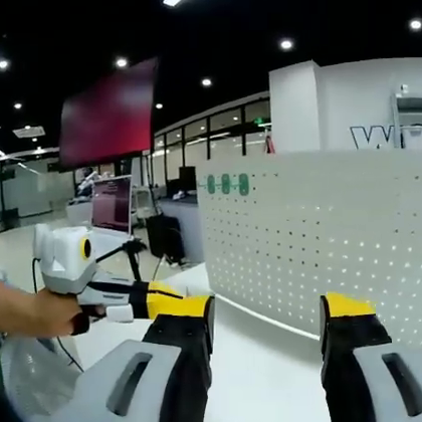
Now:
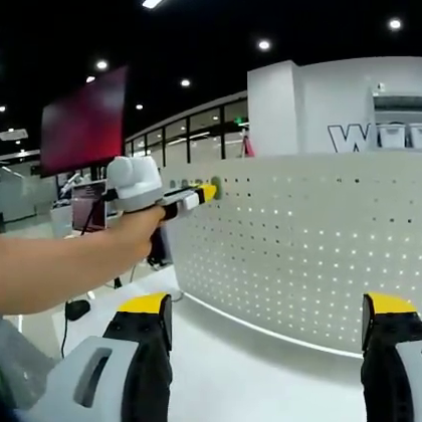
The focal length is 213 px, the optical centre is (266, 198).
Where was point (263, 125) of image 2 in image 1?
[286, 125]
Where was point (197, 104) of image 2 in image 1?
[217, 104]
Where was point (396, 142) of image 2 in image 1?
[419, 144]
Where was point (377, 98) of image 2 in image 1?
[400, 100]
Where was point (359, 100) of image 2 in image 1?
[381, 102]
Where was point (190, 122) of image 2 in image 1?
[210, 121]
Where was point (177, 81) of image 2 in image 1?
[198, 81]
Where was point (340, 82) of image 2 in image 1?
[362, 83]
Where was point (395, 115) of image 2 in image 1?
[417, 116]
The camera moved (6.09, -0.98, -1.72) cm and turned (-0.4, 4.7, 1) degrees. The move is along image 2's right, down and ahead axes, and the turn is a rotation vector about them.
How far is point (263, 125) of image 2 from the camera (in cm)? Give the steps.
Same point in image 1: (286, 125)
Lens distortion: small
Corrected for the turn = (286, 125) rotated by (0.4, -4.7, -1) degrees = (267, 123)
Parallax in x = 267 - 263 = 4 px, too small to triangulate
Estimated depth ≈ 275.1 cm
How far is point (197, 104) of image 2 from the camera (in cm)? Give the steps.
Same point in image 1: (217, 104)
Lens distortion: too large to triangulate
Estimated depth ≈ 421.0 cm
